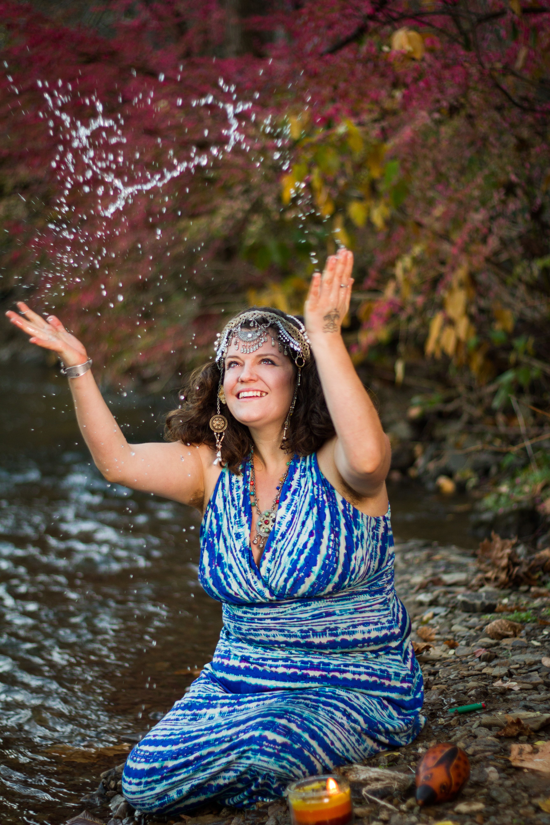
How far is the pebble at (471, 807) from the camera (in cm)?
202.1
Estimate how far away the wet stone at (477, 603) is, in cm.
413.7
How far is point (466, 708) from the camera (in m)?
2.78
